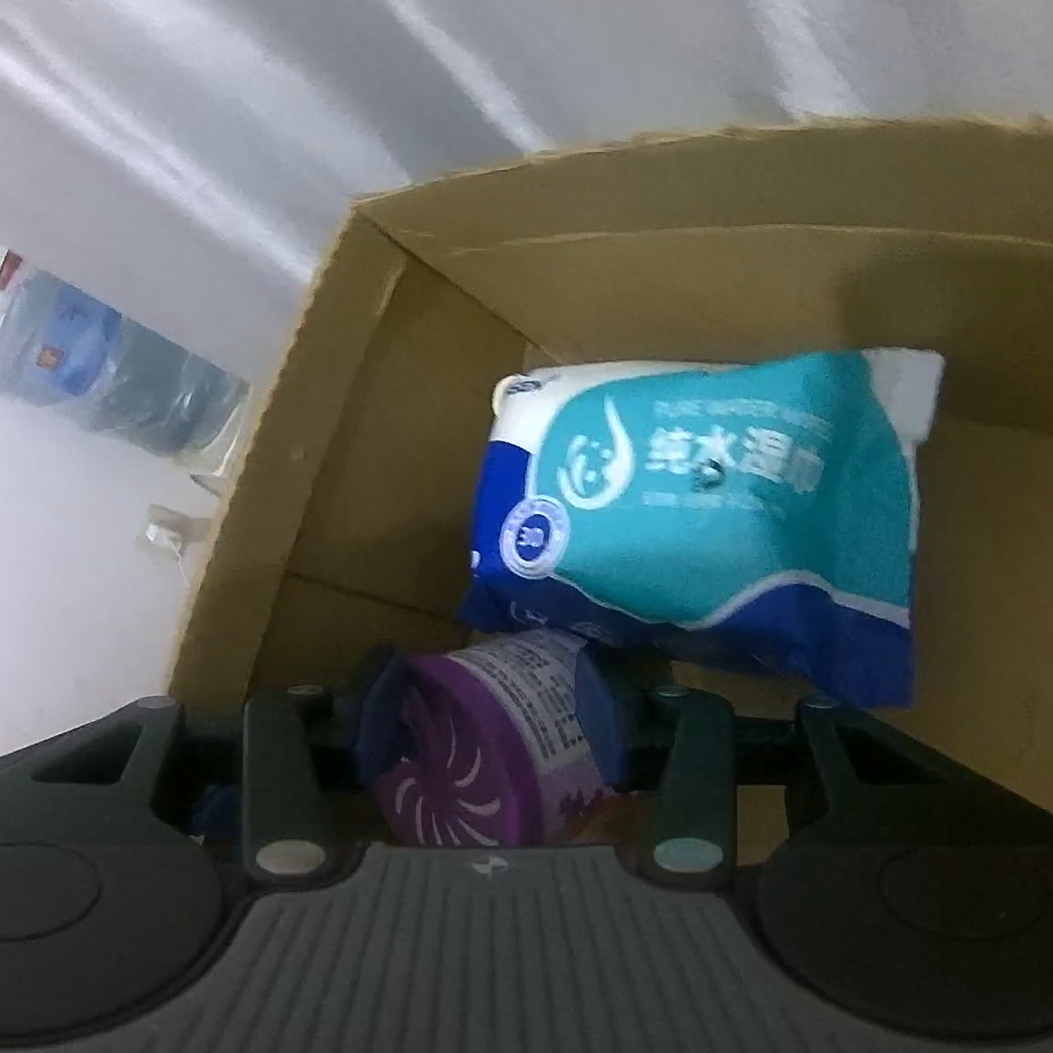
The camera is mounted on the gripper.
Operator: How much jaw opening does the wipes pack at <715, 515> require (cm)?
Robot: ~6.4 cm
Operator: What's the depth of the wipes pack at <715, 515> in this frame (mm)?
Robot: ~128 mm
